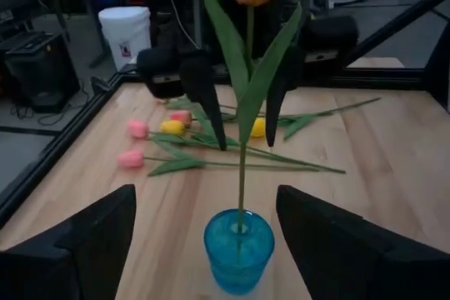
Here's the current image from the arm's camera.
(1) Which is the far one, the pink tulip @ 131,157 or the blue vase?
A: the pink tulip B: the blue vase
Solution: A
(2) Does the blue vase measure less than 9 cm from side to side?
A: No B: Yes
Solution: B
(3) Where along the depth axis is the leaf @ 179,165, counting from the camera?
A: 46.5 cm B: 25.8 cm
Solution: A
